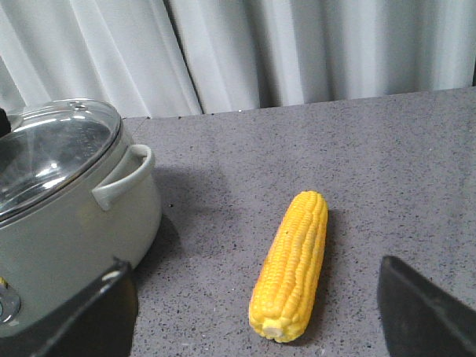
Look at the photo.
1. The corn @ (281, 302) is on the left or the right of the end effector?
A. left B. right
B
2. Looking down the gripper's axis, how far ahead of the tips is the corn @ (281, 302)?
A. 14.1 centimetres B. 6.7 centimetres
A
